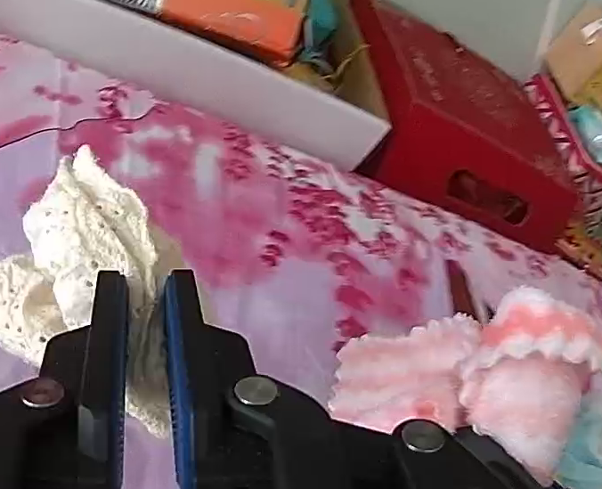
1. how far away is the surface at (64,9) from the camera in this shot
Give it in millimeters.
Around 338 millimetres.
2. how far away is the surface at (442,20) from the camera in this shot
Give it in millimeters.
Around 724 millimetres.
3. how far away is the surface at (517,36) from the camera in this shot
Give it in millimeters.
Around 755 millimetres.
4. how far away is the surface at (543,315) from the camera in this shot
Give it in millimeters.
Around 163 millimetres.
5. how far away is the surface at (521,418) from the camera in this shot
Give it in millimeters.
Around 163 millimetres.
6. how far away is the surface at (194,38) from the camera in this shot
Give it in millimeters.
Around 378 millimetres.
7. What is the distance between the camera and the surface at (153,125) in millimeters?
Around 353 millimetres.
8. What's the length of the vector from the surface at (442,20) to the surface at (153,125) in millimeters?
Around 535 millimetres.
